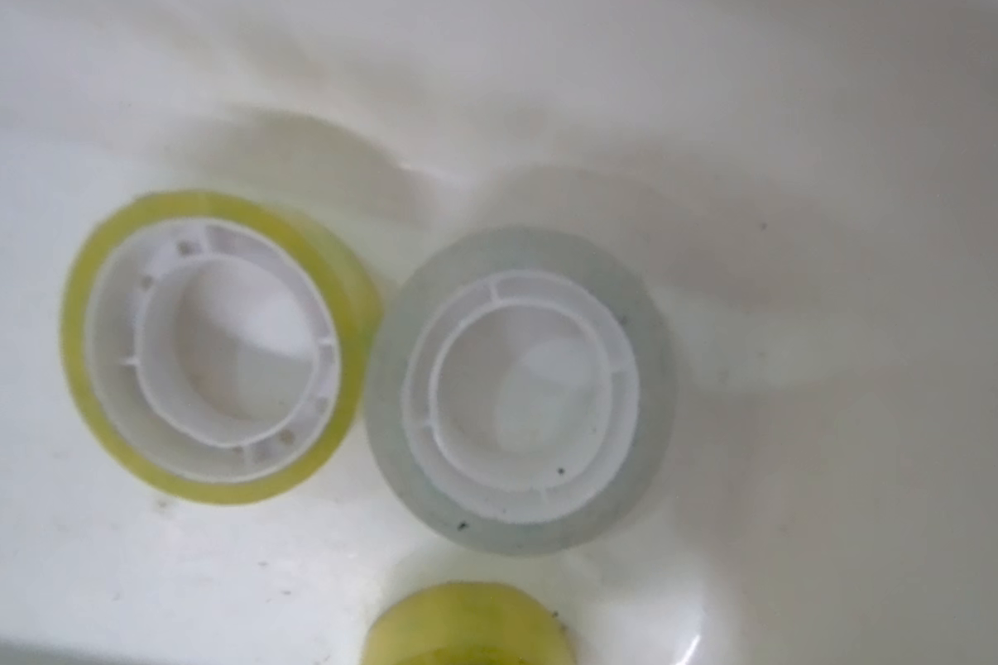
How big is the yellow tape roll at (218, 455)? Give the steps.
Physical size ≈ 4.1 cm
Edges: (62, 311), (361, 384)
Size in pixels = √((361 - 62)² + (384 - 311)²) = 308 px
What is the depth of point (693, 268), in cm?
9.7
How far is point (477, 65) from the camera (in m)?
0.087
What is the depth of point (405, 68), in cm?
8.6
